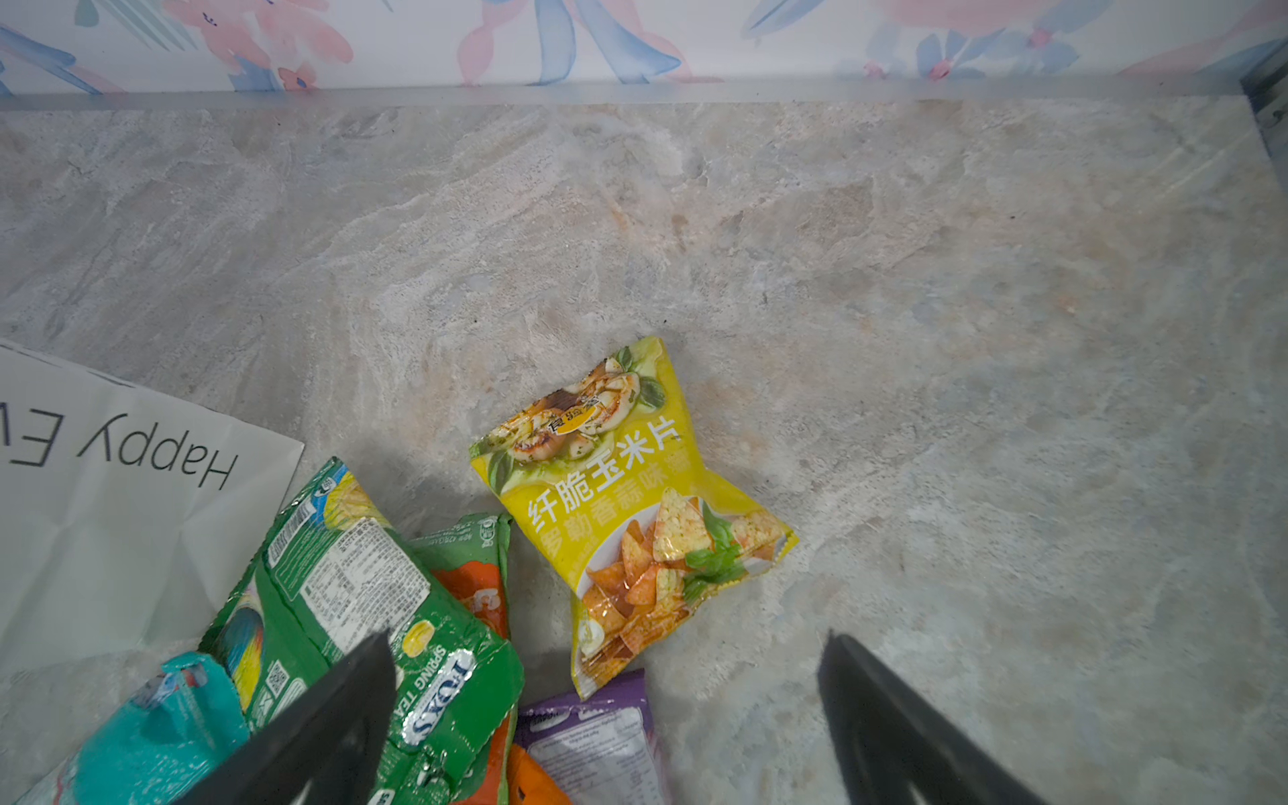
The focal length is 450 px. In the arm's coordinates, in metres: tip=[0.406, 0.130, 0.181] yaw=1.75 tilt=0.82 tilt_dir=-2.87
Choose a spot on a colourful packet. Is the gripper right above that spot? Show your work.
Colourful packet: pixel (641, 526)
Going straight down, the gripper lands at: (634, 615)
Error right in the image ≈ 0.005 m
Error up in the image ≈ 0.037 m
Image right, in the arm's axes = (cos(yaw), sin(yaw)) = (cos(1.75), sin(1.75)) = (-0.178, 0.984)
Image up, in the arm's axes = (-sin(yaw), cos(yaw)) = (-0.984, -0.178)
Move = error right · image right + error up · image up = 0.005 · (-0.178, 0.984) + 0.037 · (-0.984, -0.178) = (-0.037, -0.002) m
Goal = tip + move = (0.406, 0.130) + (-0.037, -0.002) = (0.369, 0.128) m
Distance to move = √((-0.037)² + (-0.002)²) = 0.037 m
Lined up (within 0.02 m)? 0.037 ≥ 0.02, so no
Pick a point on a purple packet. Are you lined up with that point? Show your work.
Purple packet: pixel (592, 742)
Going straight down, the gripper lands at: (634, 615)
Error right in the image ≈ -0.022 m
Error up in the image ≈ -0.052 m
Image right, in the arm's axes = (cos(yaw), sin(yaw)) = (cos(1.75), sin(1.75)) = (-0.178, 0.984)
Image up, in the arm's axes = (-sin(yaw), cos(yaw)) = (-0.984, -0.178)
Move = error right · image right + error up · image up = -0.022 · (-0.178, 0.984) + (-0.052) · (-0.984, -0.178) = (0.055, -0.012) m
Goal = tip + move = (0.406, 0.130) + (0.055, -0.012) = (0.461, 0.118) m
Distance to move = √(0.055² + (-0.012)²) = 0.056 m
Lined up (within 0.02 m)? 0.056 ≥ 0.02, so no
